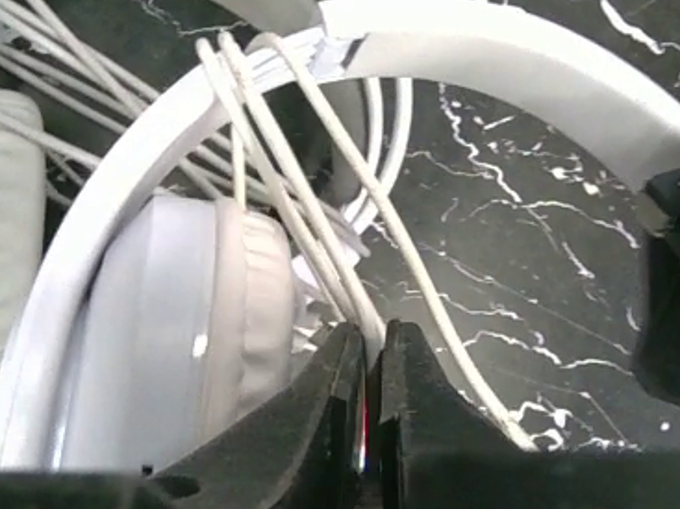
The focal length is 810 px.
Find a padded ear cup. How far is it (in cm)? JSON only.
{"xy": [180, 335], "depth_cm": 14.8}
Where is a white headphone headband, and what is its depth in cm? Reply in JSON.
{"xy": [475, 45], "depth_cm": 18.3}
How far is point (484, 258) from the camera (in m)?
0.41
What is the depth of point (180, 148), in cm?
16.5
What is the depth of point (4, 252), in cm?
23.2
